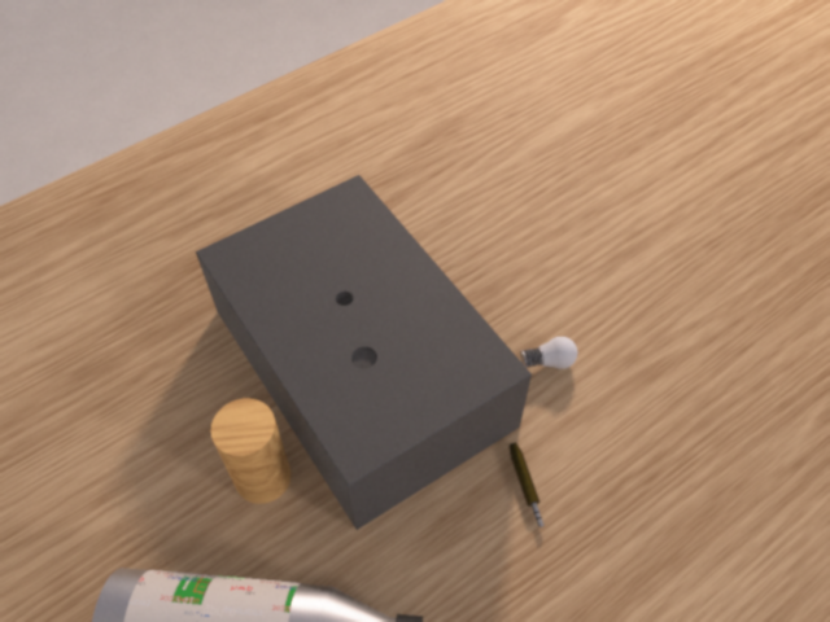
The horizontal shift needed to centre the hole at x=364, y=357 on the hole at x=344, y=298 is 42 mm.
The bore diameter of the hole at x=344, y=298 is 10 mm.
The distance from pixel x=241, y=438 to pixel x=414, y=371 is 96 mm.
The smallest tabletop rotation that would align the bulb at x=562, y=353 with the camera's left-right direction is 11 degrees.
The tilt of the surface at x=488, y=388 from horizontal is 0 degrees.
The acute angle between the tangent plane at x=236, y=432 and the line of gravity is 90 degrees.
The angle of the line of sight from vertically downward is 35 degrees.
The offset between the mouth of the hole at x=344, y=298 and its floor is 6 mm.
